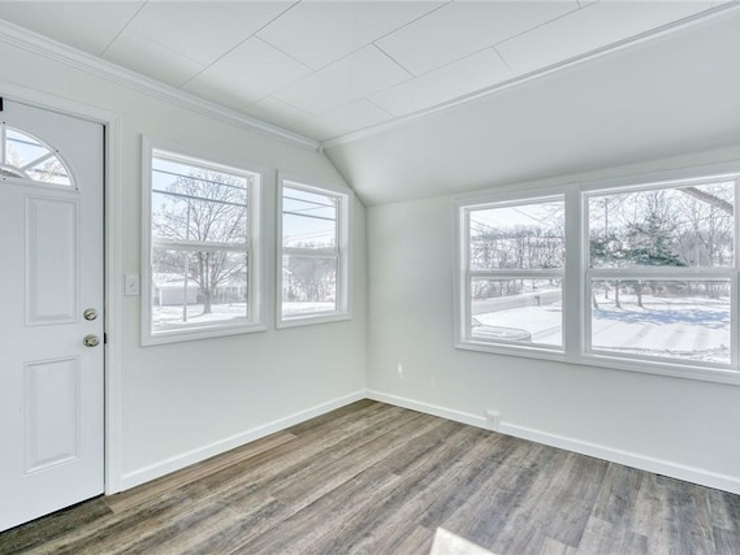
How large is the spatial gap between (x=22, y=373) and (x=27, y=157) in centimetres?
113

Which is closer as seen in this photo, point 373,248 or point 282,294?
point 282,294

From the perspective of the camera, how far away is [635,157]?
267 centimetres

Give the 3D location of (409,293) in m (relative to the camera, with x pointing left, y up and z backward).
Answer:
(-0.38, -0.15, -3.84)

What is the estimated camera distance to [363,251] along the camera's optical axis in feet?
13.5

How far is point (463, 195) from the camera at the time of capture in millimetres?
3486

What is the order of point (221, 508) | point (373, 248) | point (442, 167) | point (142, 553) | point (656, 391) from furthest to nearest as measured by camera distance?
point (373, 248)
point (442, 167)
point (656, 391)
point (221, 508)
point (142, 553)

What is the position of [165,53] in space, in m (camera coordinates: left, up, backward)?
(1.14, 1.25, -2.08)

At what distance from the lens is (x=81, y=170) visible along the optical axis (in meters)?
2.11

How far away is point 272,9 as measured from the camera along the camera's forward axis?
176cm

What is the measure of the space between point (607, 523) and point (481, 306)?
178 cm

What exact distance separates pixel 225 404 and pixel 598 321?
112 inches

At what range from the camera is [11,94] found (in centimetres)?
185

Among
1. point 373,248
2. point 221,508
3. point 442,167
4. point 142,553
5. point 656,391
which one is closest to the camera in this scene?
point 142,553

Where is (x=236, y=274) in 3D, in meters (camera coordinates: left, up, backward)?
(1.05, 0.02, -2.95)

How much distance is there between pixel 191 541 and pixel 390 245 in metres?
2.89

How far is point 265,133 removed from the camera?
3.08 m

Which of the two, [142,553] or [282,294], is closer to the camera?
[142,553]

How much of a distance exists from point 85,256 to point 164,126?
0.99 meters

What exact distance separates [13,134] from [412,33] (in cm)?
212

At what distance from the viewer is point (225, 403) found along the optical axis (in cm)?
279

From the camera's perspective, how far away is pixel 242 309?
2998 millimetres

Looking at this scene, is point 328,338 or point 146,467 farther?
point 328,338
